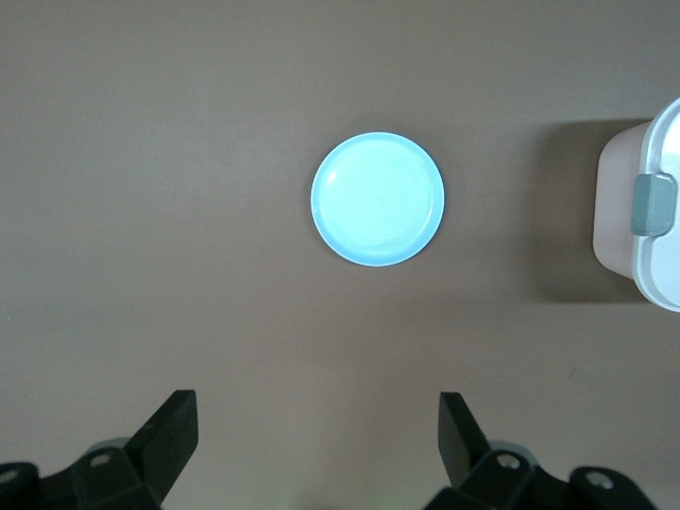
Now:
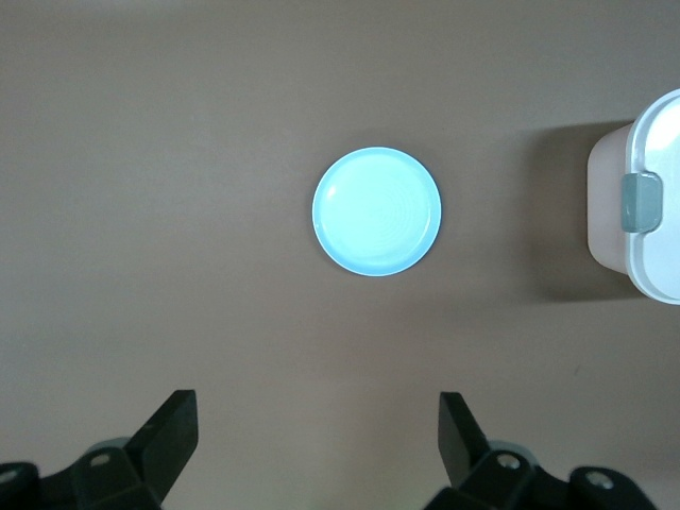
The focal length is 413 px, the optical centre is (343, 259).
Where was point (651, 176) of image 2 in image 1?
[667, 178]
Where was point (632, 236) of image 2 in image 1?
[641, 239]
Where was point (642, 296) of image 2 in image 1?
[645, 302]
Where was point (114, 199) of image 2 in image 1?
[107, 172]
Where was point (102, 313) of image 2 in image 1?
[91, 290]
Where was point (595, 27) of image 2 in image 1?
[618, 17]
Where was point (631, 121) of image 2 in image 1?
[649, 120]
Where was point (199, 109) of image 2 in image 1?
[198, 83]
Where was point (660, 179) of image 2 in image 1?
[675, 181]
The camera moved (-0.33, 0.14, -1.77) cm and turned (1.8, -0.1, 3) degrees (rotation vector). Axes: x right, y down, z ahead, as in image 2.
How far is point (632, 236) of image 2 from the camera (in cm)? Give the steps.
Same point in image 1: (641, 239)
Lens distortion: small
Corrected for the turn = (641, 239) rotated by (-1.8, 0.1, -3) degrees = (640, 236)
Parallax in x = 640 - 632 = 8 px, too small to triangulate
Depth ~ 45.8 cm
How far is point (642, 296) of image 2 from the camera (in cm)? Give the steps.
Same point in image 1: (645, 302)
Lens distortion: small
Corrected for the turn = (645, 302) rotated by (-1.8, 0.1, -3) degrees = (649, 299)
Parallax in x = 649 - 642 = 7 px, too small to triangulate
Depth ~ 61.5 cm
